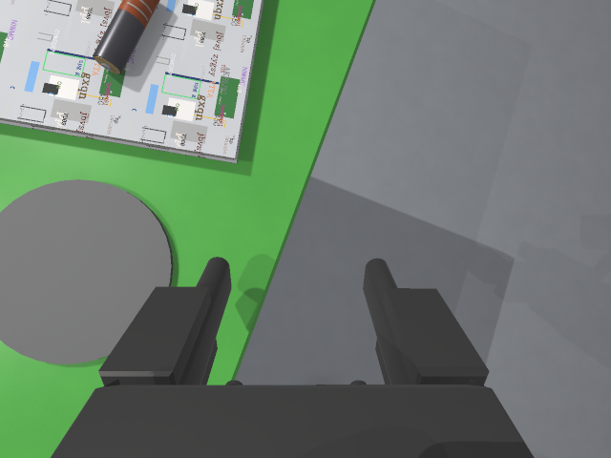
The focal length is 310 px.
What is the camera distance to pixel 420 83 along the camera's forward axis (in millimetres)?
931

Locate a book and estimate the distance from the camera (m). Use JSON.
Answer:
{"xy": [156, 86], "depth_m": 0.177}

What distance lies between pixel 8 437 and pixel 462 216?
3.196 feet

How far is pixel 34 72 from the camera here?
16.9 cm

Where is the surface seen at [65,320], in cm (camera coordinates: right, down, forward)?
(-12.7, 4.8, 16.6)

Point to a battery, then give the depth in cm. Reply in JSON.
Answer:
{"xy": [124, 33], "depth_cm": 16.4}

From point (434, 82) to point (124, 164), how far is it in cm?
98.5

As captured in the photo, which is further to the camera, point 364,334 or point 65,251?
point 364,334

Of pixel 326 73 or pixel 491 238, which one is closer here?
pixel 326 73

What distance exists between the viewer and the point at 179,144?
0.175 metres

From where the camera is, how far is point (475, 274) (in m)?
0.899

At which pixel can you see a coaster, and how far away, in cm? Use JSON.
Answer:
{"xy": [76, 269], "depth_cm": 16.9}

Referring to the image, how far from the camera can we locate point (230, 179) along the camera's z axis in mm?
188

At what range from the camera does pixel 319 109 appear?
0.651ft

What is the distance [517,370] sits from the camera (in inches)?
34.97

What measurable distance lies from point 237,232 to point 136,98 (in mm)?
92

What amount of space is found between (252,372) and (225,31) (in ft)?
2.581

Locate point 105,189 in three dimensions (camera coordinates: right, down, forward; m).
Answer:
(-0.111, -0.022, 0.175)

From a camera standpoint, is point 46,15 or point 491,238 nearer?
point 46,15

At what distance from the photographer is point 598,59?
3.335ft
